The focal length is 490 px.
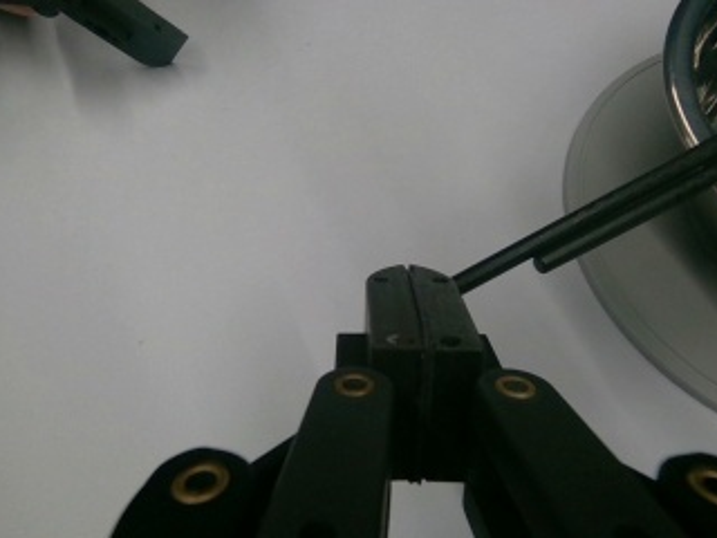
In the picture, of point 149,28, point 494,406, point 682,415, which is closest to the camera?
point 494,406

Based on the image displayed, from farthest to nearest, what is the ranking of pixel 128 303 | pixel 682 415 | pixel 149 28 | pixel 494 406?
1. pixel 149 28
2. pixel 128 303
3. pixel 682 415
4. pixel 494 406

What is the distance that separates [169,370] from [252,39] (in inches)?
5.89

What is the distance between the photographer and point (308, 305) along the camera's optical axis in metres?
0.163

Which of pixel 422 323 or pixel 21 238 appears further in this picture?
pixel 21 238

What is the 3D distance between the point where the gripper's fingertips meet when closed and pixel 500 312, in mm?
60

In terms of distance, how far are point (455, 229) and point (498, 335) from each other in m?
0.040

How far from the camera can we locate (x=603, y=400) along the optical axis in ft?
0.476

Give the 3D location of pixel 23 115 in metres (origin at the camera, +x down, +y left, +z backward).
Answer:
(-0.066, 0.143, -0.206)

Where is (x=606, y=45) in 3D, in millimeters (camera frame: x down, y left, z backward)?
(-94, -104, -203)

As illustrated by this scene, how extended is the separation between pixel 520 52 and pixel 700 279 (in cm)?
11.4

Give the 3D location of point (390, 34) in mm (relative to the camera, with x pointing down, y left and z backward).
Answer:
(-103, -14, -212)

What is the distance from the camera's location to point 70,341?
16.2 cm

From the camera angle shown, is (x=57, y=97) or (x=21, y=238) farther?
(x=57, y=97)

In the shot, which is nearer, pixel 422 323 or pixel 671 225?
pixel 422 323

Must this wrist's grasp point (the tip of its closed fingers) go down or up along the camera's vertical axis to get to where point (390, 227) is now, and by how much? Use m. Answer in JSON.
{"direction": "up", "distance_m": 0.021}

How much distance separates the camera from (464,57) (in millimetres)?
205

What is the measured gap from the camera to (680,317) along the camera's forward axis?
5.89 inches

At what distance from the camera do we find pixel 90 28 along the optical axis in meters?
0.190

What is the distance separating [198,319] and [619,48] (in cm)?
20.0

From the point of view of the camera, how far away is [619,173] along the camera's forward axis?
0.171 metres

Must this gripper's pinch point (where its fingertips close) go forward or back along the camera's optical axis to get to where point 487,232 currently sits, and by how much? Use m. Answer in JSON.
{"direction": "forward", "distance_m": 0.058}

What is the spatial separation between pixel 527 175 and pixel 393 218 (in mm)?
52

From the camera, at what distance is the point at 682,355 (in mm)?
145

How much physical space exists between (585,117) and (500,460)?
0.162 metres

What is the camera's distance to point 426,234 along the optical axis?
6.76 inches

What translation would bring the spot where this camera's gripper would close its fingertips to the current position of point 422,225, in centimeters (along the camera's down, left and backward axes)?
(-2.2, -1.4, -6.1)
